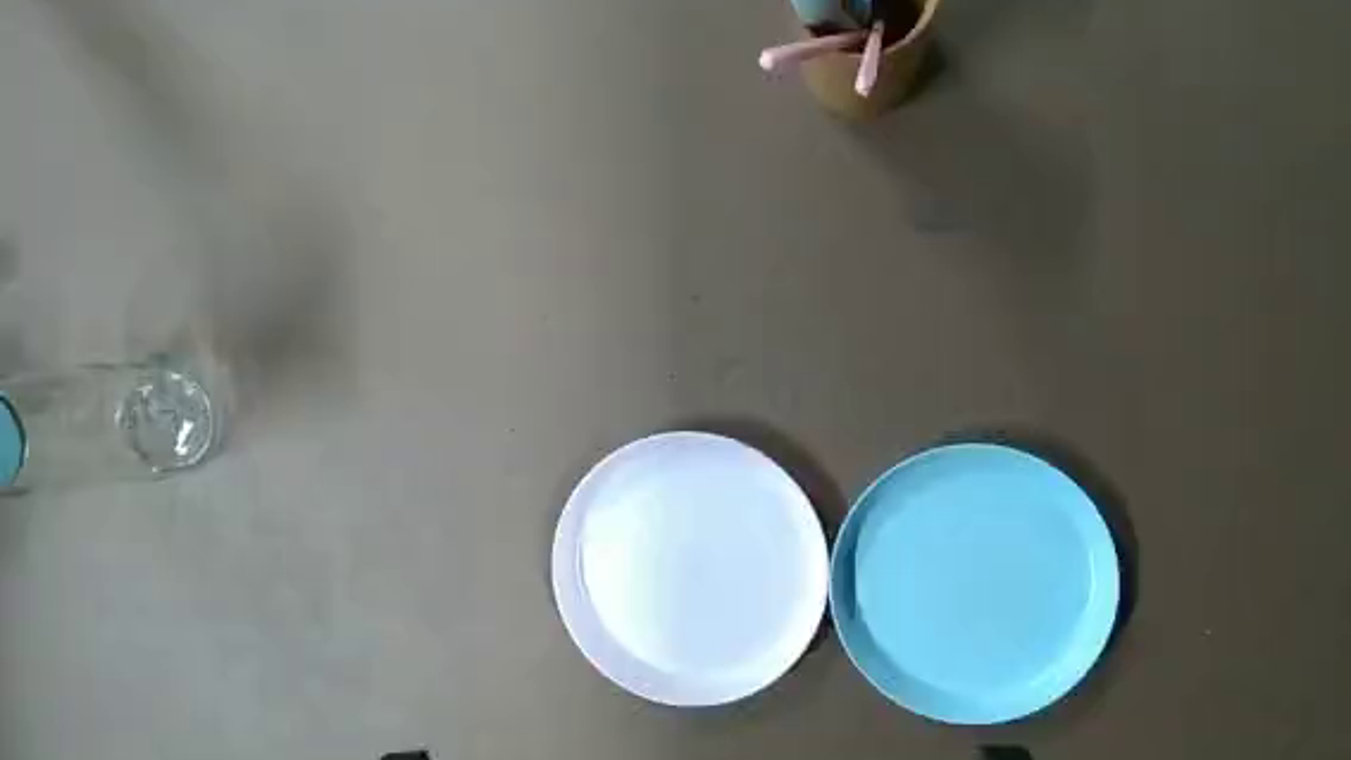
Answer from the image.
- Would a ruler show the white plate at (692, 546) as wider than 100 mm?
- yes
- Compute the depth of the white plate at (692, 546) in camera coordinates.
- 619 mm
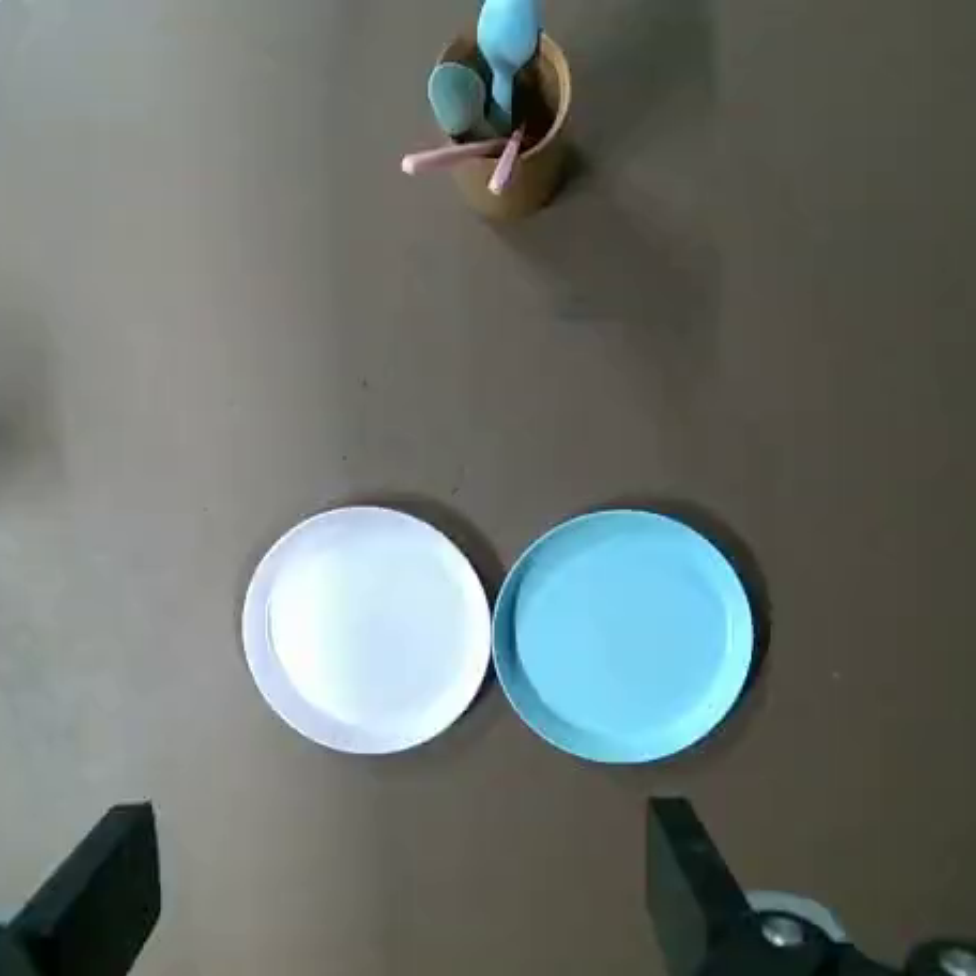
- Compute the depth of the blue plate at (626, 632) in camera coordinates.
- 599 mm
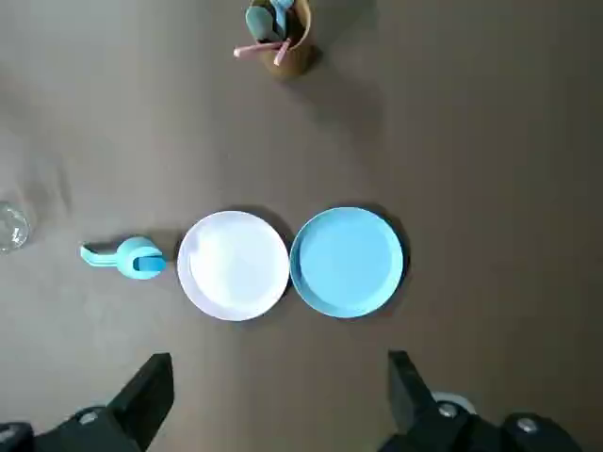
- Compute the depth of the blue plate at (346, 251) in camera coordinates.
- 600 mm
